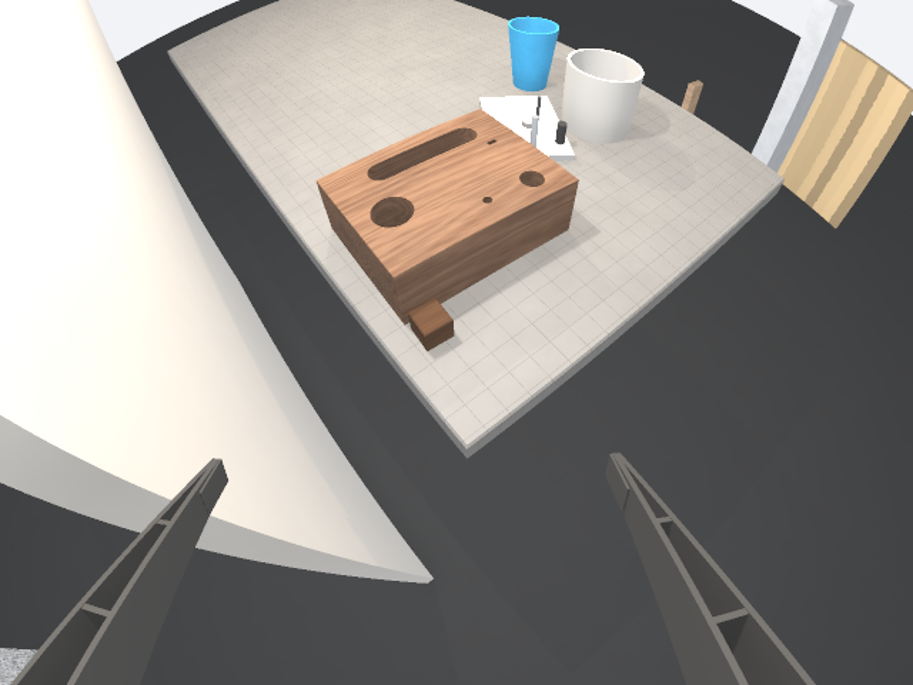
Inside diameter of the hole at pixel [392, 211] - 37 millimeters
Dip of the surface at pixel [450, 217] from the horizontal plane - 0°
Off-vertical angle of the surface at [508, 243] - 0°
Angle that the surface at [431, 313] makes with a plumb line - 90°
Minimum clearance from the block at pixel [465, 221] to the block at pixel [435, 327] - 7 millimeters
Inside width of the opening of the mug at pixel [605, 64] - 84 millimeters
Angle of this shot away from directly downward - 30°
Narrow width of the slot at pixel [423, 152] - 25 millimeters
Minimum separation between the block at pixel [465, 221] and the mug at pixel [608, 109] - 120 millimeters
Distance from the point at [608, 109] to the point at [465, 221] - 261 millimeters
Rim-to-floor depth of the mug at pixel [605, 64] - 86 millimeters
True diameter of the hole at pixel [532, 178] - 22 millimeters
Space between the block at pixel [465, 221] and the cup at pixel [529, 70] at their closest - 162 millimeters
